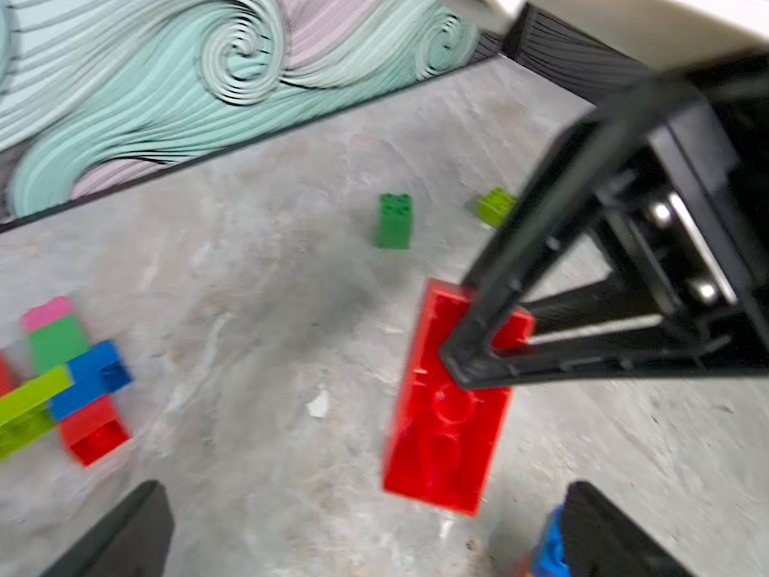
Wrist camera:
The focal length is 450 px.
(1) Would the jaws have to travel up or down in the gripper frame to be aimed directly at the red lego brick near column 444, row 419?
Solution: down
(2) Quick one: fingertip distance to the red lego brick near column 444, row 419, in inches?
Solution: 2.3
